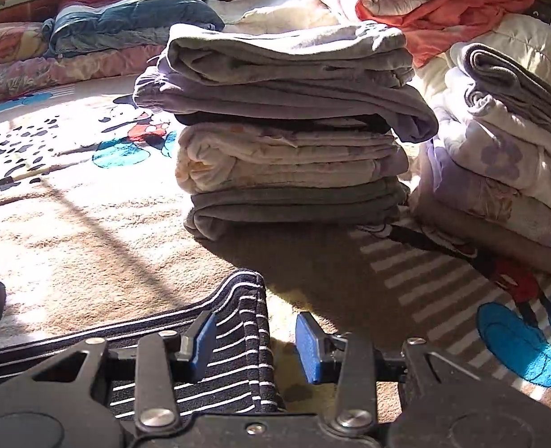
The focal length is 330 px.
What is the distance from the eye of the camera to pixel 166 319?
24.0cm

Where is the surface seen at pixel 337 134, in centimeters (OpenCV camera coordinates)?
(6.2, -8.8, 31.8)

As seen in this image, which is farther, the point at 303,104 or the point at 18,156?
the point at 18,156

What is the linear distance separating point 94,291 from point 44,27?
3.414 feet

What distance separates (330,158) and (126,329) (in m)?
0.240

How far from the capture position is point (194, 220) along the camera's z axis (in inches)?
12.09

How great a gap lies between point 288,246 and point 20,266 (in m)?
0.273

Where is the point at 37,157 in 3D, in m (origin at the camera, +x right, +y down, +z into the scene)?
(-0.379, -0.114, 0.430)

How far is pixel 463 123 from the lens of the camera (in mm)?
323

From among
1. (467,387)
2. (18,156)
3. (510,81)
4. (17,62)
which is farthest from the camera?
(17,62)

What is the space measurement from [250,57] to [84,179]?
0.283m

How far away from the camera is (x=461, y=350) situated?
0.810ft

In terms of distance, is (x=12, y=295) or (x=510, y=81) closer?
(x=12, y=295)

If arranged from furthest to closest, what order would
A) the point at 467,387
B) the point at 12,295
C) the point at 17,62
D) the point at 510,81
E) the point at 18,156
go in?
the point at 17,62, the point at 18,156, the point at 510,81, the point at 12,295, the point at 467,387

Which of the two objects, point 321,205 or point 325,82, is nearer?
point 325,82

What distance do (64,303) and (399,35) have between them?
0.405m

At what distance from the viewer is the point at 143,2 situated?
845mm

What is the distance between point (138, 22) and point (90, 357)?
3.537ft

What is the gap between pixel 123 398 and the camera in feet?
0.566

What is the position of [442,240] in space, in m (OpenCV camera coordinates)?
(0.200, 0.018, 0.365)

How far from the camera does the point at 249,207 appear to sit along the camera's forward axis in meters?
0.317

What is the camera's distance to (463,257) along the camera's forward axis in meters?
0.348

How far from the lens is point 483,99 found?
0.979 feet
